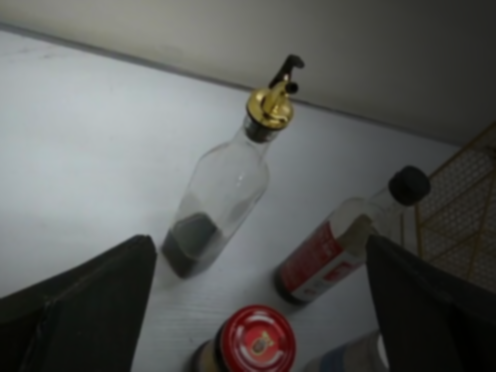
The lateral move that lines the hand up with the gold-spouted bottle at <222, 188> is 3.9 centimeters left.
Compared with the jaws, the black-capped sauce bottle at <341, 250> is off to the right.
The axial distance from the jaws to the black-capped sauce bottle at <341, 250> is 13.3 centimeters.
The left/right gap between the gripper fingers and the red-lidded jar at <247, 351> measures 1.7 centimeters left.
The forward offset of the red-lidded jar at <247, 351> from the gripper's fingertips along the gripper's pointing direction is 2.8 centimeters.
